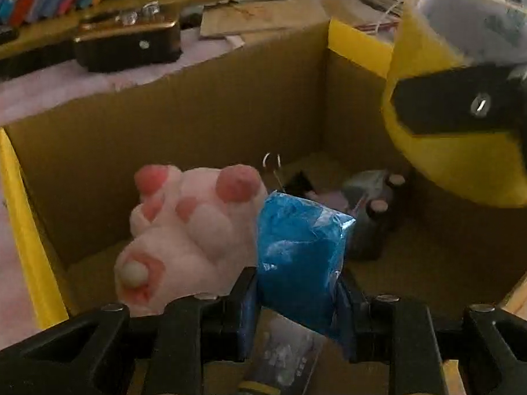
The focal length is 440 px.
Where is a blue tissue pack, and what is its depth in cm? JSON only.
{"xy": [302, 255], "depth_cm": 12.7}
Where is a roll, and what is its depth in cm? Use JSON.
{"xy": [455, 162], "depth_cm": 12.2}
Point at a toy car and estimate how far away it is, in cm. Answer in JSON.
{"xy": [371, 209], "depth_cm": 25.9}
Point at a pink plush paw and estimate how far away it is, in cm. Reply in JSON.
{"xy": [189, 232], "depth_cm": 21.1}
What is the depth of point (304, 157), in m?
0.358
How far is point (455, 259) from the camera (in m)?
0.279
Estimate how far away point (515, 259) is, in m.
0.237
